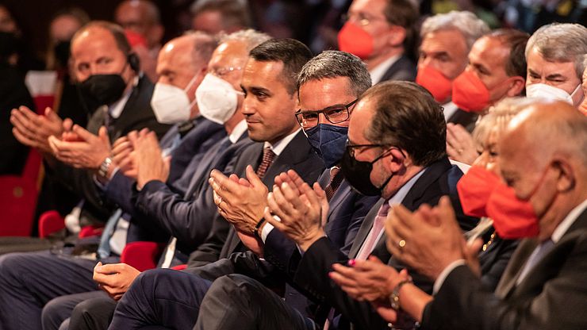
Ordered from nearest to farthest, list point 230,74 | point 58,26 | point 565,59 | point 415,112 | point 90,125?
point 415,112, point 565,59, point 230,74, point 90,125, point 58,26

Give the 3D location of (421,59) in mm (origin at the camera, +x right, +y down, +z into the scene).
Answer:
(653, -540, 10148)

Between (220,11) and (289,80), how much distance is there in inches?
244

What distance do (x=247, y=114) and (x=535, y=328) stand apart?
136 inches

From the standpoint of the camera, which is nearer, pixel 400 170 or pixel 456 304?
pixel 456 304

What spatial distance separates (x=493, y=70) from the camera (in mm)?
8398

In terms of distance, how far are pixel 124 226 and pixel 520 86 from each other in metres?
2.19

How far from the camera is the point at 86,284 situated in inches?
341

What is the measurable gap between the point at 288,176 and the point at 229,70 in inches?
125

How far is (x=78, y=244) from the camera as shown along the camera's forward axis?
9820 mm

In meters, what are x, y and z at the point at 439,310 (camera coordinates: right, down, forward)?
(0.34, 0.34, 4.71)

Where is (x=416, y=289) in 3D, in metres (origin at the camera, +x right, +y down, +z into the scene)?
(0.31, 0.31, 4.98)

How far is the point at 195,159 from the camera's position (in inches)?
365

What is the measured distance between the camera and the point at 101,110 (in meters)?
11.1

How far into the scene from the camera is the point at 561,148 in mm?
4562

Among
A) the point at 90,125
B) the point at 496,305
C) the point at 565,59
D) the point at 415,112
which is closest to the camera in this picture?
the point at 496,305

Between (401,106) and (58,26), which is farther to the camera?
(58,26)

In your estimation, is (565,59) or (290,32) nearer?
(565,59)

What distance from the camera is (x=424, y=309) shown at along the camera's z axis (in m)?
4.80

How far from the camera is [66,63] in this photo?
1402 centimetres

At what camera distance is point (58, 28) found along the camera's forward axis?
582 inches

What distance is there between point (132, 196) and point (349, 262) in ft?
11.4

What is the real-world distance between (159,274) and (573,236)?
2.10m
